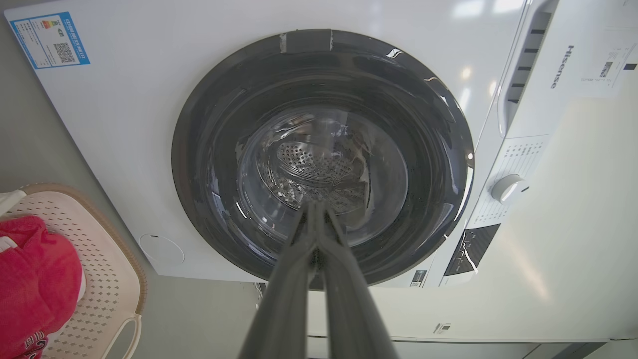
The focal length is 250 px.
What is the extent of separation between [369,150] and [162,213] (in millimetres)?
424

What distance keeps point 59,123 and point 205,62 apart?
1.005 feet

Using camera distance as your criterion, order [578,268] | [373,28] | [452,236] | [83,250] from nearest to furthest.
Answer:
[373,28] → [83,250] → [452,236] → [578,268]

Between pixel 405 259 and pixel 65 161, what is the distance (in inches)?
24.99

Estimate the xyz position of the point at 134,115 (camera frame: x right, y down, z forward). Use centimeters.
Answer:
(-28.1, -8.9, 36.5)

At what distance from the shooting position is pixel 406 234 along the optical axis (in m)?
0.431

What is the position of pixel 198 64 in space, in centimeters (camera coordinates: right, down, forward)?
(-15.8, -14.5, 31.8)

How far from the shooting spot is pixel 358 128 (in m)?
0.369

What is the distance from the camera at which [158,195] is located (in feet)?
1.482

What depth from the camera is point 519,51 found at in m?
0.293

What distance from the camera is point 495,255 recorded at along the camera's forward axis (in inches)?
25.96

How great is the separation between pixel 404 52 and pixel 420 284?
50.9 centimetres

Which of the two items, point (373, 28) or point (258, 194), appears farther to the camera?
point (258, 194)

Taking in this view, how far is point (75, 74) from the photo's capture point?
336 millimetres

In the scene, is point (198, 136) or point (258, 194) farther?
point (258, 194)

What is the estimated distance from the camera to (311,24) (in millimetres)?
286

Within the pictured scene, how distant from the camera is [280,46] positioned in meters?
0.275

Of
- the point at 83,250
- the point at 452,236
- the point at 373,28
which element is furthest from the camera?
the point at 452,236

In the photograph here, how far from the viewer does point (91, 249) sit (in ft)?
1.239

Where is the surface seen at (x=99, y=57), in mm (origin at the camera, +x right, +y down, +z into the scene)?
(-302, -161, 321)

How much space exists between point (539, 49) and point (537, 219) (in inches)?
17.18

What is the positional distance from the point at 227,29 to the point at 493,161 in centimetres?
44.2

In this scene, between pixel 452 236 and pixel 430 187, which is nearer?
pixel 430 187
